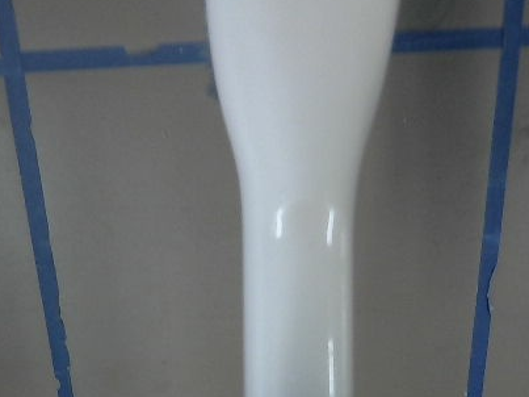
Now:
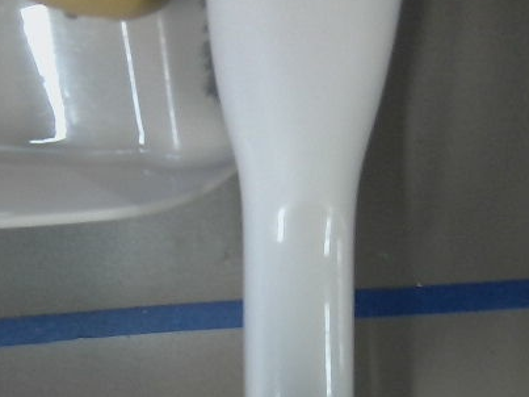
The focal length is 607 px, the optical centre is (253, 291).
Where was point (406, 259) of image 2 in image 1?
out of view
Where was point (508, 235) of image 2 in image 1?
out of view
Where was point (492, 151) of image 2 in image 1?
out of view
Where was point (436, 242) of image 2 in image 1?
out of view
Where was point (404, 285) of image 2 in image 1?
out of view
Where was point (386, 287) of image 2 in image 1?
out of view
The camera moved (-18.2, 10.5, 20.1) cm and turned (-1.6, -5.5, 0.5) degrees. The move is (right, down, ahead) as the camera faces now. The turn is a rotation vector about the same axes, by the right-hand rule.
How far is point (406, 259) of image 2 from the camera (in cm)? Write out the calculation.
Match in image 1: out of view, so can't triangulate
Estimated depth ≈ 18.8 cm
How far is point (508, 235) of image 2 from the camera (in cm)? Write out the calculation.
Match in image 1: out of view, so can't triangulate
Estimated depth ≈ 18.4 cm
